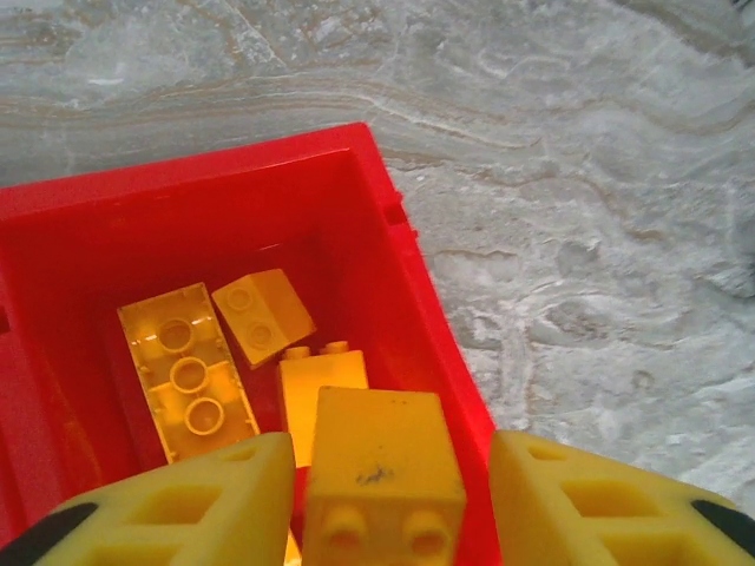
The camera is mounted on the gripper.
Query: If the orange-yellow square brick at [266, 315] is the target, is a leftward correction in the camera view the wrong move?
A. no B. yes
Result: A
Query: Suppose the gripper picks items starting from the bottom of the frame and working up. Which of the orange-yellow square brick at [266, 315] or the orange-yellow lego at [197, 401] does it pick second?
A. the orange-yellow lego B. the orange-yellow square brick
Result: B
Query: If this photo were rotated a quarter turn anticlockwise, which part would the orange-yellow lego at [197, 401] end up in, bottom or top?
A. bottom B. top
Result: A
